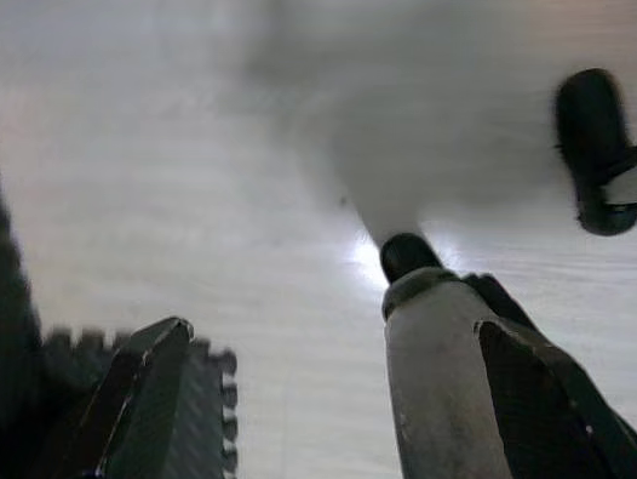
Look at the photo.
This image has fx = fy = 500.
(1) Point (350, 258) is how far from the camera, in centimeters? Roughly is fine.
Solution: ~67 centimeters
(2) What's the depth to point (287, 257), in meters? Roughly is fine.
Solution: ~0.68 meters
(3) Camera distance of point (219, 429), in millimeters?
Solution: ~749 millimeters
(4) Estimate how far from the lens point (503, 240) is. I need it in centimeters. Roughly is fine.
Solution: ~63 centimeters
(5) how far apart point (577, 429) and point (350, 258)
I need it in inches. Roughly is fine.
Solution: ~23 inches
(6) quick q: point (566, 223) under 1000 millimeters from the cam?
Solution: yes
